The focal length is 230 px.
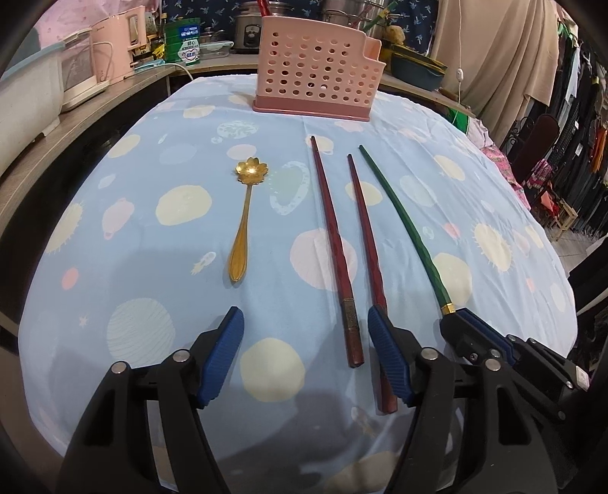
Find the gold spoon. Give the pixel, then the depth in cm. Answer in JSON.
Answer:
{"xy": [245, 220], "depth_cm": 16.4}

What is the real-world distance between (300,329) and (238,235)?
0.246 ft

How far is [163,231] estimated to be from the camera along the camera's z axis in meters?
0.147

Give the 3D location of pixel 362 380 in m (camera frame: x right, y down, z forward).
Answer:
(0.031, 0.071, 0.108)

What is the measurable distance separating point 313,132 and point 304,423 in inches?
11.18

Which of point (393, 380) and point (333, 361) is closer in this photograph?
point (393, 380)

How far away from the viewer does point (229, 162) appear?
0.205 meters

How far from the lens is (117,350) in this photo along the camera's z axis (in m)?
0.093

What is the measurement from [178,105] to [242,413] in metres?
0.408

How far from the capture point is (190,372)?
68 millimetres

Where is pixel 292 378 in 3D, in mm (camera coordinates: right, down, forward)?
(-6, 67, 105)

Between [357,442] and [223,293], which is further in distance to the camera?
[223,293]

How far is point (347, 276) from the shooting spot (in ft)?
0.475

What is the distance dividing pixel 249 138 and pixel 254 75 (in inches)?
14.43

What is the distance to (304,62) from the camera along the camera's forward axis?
239mm

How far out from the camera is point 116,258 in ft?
0.418

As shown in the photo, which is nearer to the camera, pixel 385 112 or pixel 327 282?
pixel 327 282

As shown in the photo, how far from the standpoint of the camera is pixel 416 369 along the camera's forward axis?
0.227 ft
